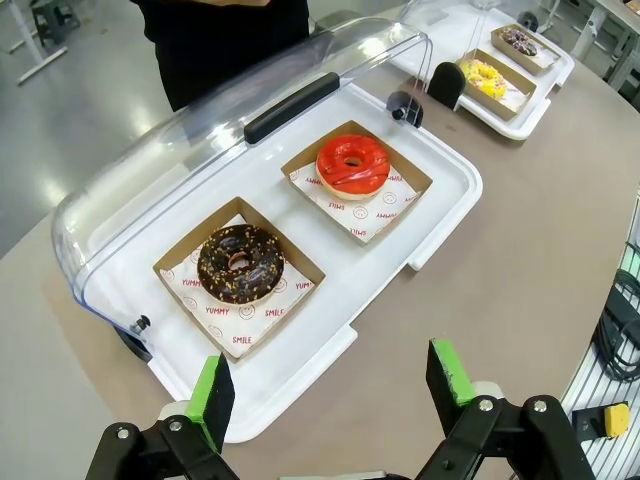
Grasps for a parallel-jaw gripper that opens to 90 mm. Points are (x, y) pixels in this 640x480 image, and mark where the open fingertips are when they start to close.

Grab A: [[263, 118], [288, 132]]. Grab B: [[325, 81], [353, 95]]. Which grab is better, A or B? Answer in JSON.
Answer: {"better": "A", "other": "off_balance"}

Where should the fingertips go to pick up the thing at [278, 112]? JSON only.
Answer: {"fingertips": [[248, 116], [316, 129]]}

